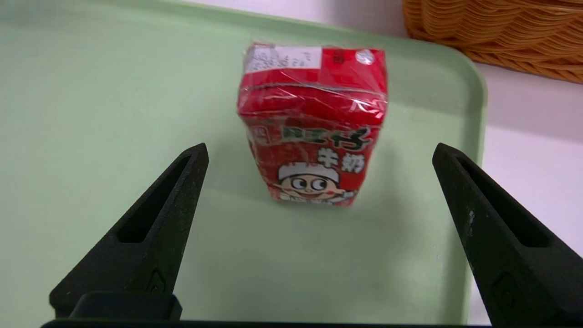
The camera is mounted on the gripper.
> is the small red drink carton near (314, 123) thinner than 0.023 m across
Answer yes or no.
No.
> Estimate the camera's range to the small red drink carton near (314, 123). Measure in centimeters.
9.4 cm.
